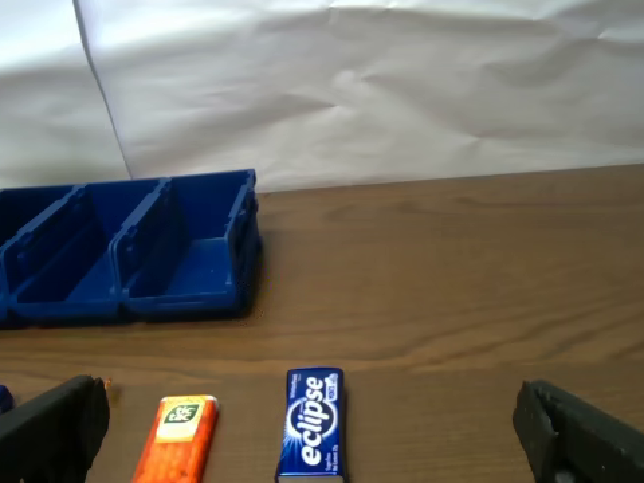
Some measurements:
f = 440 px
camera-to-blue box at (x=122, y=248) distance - 37.4 centimeters
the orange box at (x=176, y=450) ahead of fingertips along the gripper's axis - 10.0 centimeters
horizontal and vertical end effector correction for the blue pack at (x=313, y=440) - 0.3 centimeters left, 14.6 centimeters down
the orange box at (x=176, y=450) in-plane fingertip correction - 8.6 centimeters left, 16.1 centimeters down
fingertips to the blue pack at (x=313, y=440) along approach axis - 9.7 centimeters
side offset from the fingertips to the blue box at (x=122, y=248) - 16.9 centimeters left
